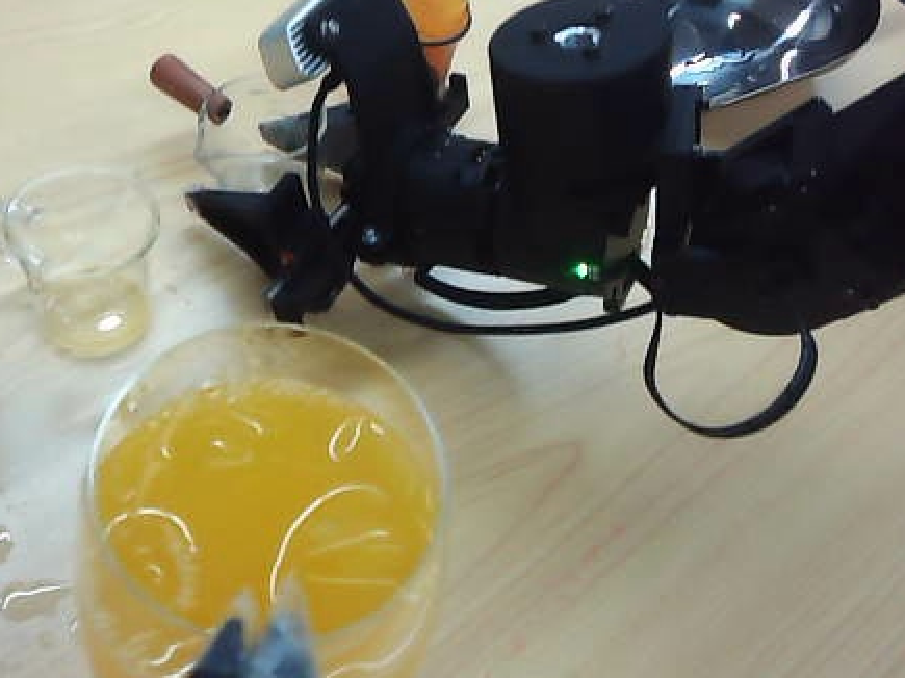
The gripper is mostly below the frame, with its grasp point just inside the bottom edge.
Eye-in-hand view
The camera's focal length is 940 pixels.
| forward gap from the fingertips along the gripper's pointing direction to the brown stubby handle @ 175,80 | 0.398 m |
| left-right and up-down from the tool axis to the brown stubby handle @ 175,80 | left 0.079 m, then down 0.062 m |
